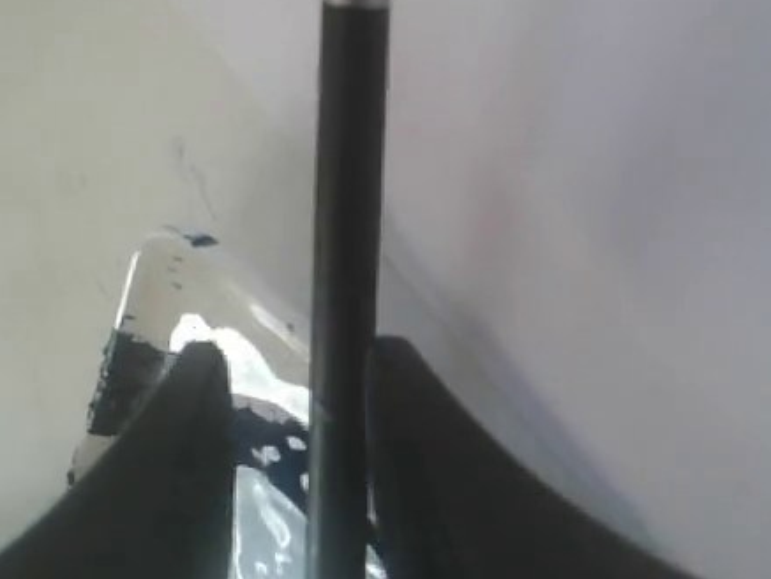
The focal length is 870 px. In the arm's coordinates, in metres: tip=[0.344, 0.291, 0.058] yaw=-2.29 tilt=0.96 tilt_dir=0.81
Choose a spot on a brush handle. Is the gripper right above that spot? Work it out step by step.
Brush handle: at (344, 239)
Spot straight below the gripper: (537, 321)
Offset right in the image ≈ -0.007 m
Offset up in the image ≈ 0.022 m
Image right, in the arm's axes = (cos(yaw), sin(yaw)) = (cos(-2.29), sin(-2.29)) = (-0.659, -0.752)
Image up, in the arm's axes = (-sin(yaw), cos(yaw)) = (0.752, -0.659)
Move = offset right × image right + offset up × image up = -0.007 × (-0.659, -0.752) + 0.022 × (0.752, -0.659) = (0.021, -0.009) m
New position = tip + move = (0.344, 0.291) + (0.021, -0.009) = (0.365, 0.282) m
Distance to move = √(0.021² + (-0.009)²) = 0.023 m
Lined up (within 0.02 m)? 0.023 ≥ 0.02, so no
